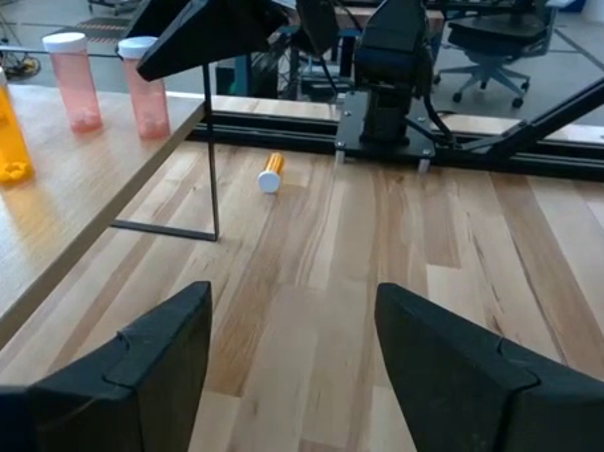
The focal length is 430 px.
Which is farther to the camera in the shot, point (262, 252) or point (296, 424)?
point (262, 252)

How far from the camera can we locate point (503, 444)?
0.064 metres

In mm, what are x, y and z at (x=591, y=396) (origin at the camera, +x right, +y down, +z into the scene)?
(36, 21, 56)

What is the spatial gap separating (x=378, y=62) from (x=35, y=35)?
4628 mm

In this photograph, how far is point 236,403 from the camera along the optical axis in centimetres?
29.1

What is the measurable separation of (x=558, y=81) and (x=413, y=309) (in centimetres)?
372.2

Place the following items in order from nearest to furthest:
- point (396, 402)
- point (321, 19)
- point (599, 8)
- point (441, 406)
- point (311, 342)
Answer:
point (441, 406) → point (321, 19) → point (396, 402) → point (311, 342) → point (599, 8)

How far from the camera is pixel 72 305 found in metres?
0.352

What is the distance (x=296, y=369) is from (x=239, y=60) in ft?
5.009

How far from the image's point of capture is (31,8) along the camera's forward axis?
14.990 ft

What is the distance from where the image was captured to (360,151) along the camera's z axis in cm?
56.1

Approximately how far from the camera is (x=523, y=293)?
392 millimetres

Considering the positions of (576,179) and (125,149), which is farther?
(576,179)

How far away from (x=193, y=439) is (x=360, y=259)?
0.223m

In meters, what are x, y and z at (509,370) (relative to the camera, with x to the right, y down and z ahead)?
(0.031, 0.022, 0.067)

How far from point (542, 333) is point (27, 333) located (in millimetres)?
412

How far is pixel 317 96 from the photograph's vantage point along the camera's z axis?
2.468m

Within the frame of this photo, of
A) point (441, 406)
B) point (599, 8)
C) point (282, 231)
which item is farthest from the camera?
point (599, 8)

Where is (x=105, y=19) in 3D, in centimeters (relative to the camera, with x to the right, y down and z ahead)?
(-217.3, -229.3, 456.1)

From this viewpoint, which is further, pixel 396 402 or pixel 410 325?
pixel 396 402

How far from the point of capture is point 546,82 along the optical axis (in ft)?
10.360

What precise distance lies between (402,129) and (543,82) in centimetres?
314.1

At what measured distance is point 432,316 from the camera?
0.287ft
